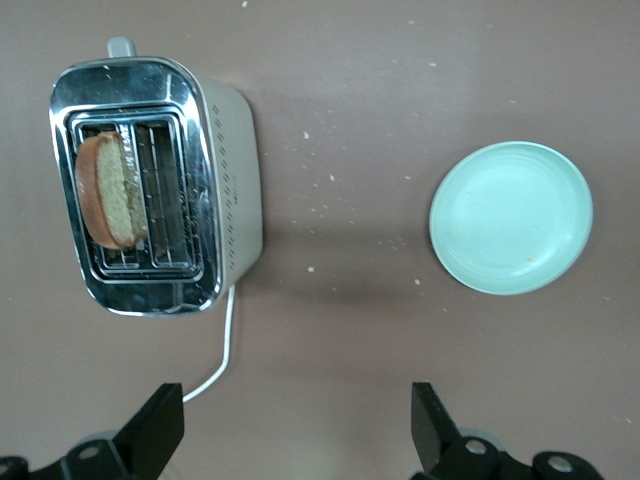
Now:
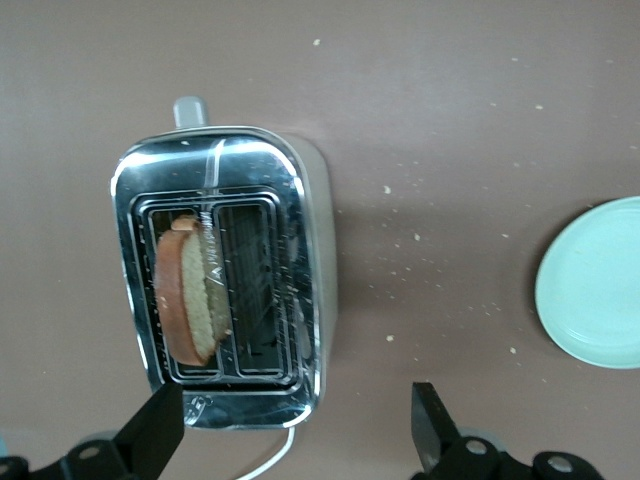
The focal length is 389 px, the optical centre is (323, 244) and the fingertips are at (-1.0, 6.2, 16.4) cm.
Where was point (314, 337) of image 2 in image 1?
[213, 233]
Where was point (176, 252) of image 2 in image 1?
[93, 149]
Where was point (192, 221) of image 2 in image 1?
[113, 132]
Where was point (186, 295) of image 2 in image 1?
[102, 185]
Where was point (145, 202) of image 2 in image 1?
[76, 117]
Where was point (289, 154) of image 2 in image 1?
[191, 79]
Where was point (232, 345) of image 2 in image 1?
[148, 240]
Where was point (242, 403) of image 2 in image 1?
[157, 290]
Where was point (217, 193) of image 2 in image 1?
[133, 110]
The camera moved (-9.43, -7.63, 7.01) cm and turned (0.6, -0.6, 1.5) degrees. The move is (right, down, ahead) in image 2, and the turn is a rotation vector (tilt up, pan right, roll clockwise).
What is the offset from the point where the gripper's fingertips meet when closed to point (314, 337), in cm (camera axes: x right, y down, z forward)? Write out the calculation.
In image 1: (213, 233)
Lens distortion: small
Without the rotation = (213, 233) rotated by (-0.6, 0.6, -1.5) degrees = (217, 240)
Disparity in x = 217 − 314 = -97 px
Pixels from centre = 217 − 323 = -106 px
Depth = (focal length × move right − pixels from centre × move ahead) / disparity = (389 × (-9.43) − (-106) × 7.01) / (-97) = (-3668.27 − (-743.06)) / (-97) = -2925.21 / (-97) = 30.2 cm
Right of the camera = (x − centre x) × depth / focal length = (314 − 323) × 30.2 / 389 = -0.7 cm
Down from the camera = (y − centre y) × depth / focal length = (337 − 244) × 30.2 / 389 = 7.2 cm
Offset = (right, down, depth) − fingertips = (-0.7, 7.2, 30.2) − (-1.0, 6.2, 16.4) = (0.3, 1.0, 13.8) cm
Between the fingers? no
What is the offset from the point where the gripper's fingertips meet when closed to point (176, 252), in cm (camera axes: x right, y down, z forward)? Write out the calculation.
In image 1: (93, 149)
Lens distortion: small
Without the rotation = (93, 149) rotated by (-0.6, 0.6, -1.5) degrees = (97, 160)
Disparity in y = 160 − 252 = -92 px
Pixels from centre = 160 − 244 = -84 px
Depth = (focal length × move down − pixels from centre × move ahead) / disparity = (389 × (-7.63) − (-84) × 7.01) / (-92) = (-2968.07 − (-588.84)) / (-92) = -2379.23 / (-92) = 25.9 cm
Right of the camera = (x − centre x) × depth / focal length = (176 − 323) × 25.9 / 389 = -9.8 cm
Down from the camera = (y − centre y) × depth / focal length = (252 − 244) × 25.9 / 389 = 0.5 cm
Offset = (right, down, depth) − fingertips = (-9.8, 0.5, 25.9) − (-1.0, 6.2, 16.4) = (-8.8, -5.7, 9.5) cm
Between the fingers? no
